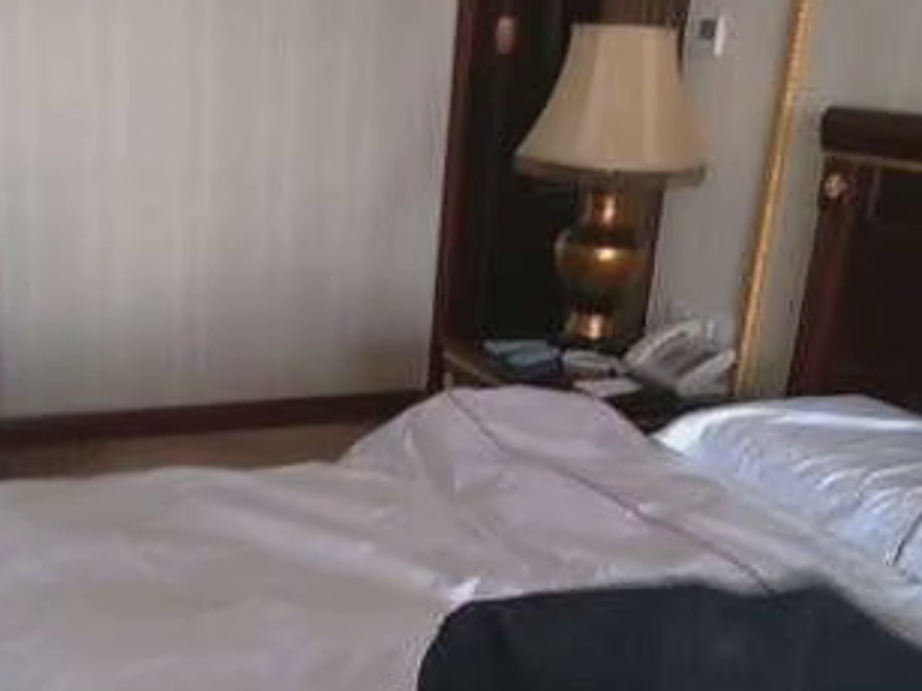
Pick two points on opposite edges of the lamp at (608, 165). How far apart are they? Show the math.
True span ≈ 56.0 cm
Endpoints: (559, 271), (670, 32)
Apparent span = √((670 - 559)² + (271 - 32)²) = 264 px
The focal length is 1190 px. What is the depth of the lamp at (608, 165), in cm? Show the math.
Depth = focal length × true span / apparent span = 1190 × 56.0 / 264 = 252.4 cm
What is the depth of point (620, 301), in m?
2.74
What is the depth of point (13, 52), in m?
3.24
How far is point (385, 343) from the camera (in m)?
3.99
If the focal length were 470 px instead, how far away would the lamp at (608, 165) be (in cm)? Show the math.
Depth = focal length × true span / apparent span = 470 × 56.0 / 264 = 99.7 cm
